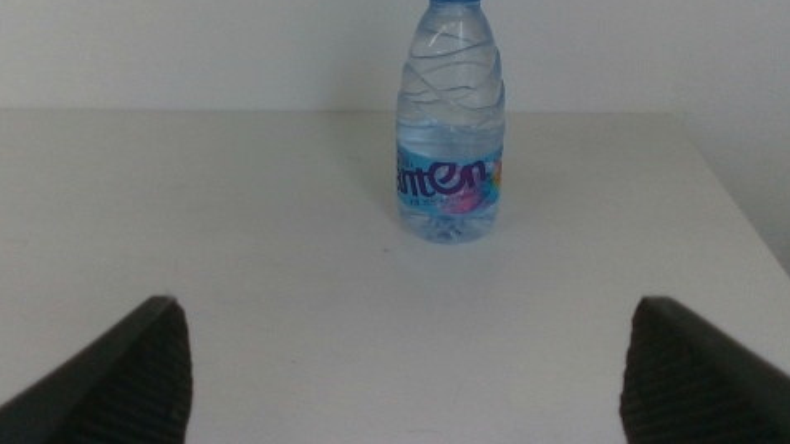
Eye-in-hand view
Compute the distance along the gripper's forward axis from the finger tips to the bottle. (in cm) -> 30.7 centimetres
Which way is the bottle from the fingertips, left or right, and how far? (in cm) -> right by 3.7 centimetres
